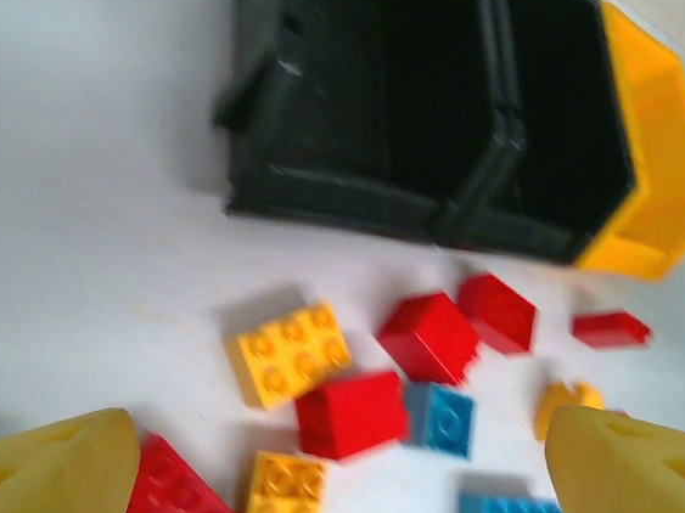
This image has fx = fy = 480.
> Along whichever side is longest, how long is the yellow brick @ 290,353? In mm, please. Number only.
50
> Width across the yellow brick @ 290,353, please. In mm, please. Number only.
34
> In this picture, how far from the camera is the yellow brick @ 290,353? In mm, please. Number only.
204
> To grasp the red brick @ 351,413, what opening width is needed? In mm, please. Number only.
32
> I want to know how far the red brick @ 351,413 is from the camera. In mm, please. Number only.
200
